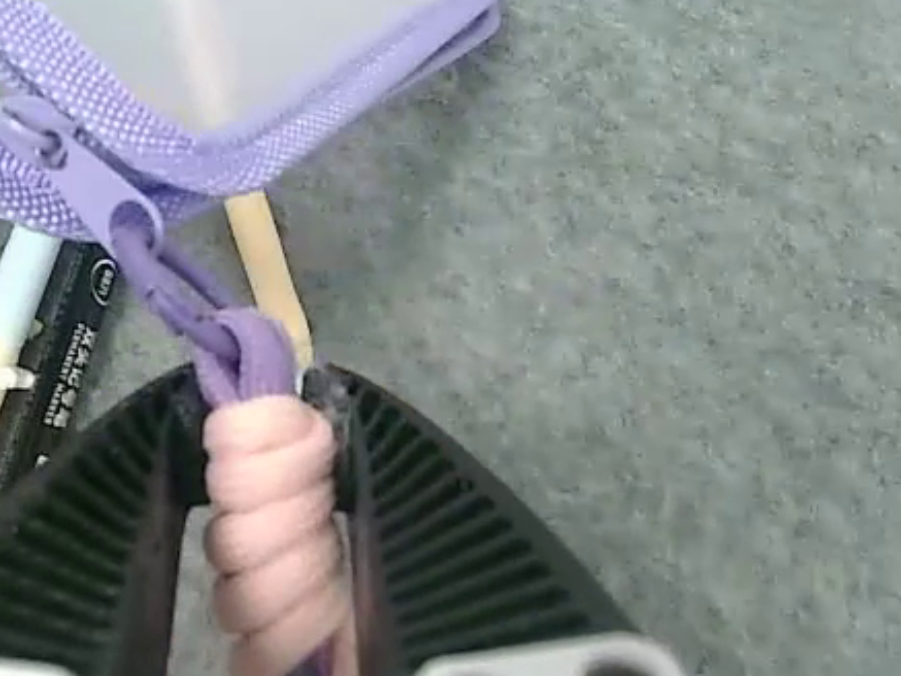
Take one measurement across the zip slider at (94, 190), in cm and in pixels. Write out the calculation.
Actual size ≈ 3.2 cm
Endpoints: (6, 97), (154, 252)
Size in the image = √((154 − 6)² + (252 − 97)²) = 214 px
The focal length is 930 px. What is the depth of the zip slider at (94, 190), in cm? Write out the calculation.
Depth = focal length × actual size ÷ size in the image = 930 × 3.2 ÷ 214 = 13.9 cm
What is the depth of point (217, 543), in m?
0.112
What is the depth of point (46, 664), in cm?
7.4
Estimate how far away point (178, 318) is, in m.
0.125
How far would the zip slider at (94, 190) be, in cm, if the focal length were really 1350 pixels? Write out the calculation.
Depth = focal length × actual size ÷ size in the image = 1350 × 3.2 ÷ 214 = 20.2 cm
